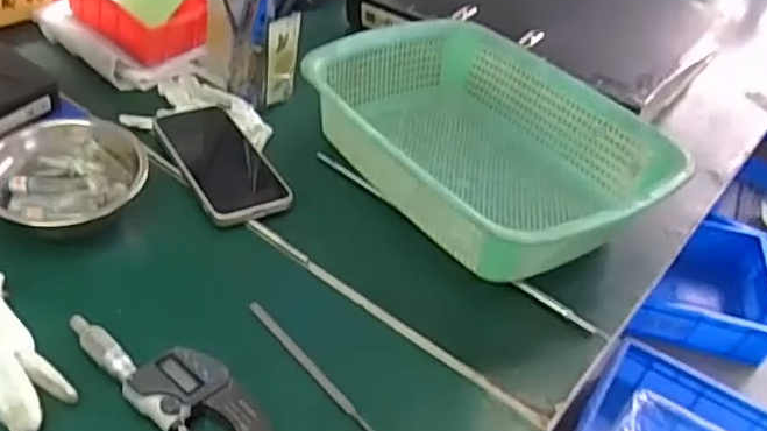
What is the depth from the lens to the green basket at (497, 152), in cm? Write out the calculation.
Opposite edges: (358, 33), (608, 241)
Actual size parallel to the image plane ≈ 28.5 cm
Size in pixels = sqrt((608 - 358)^2 + (241 - 33)^2) = 325 px
Focal length ≈ 740 px
Distance = focal length * actual size / size in pixels = 740 * 28.5 / 325 = 64.9 cm
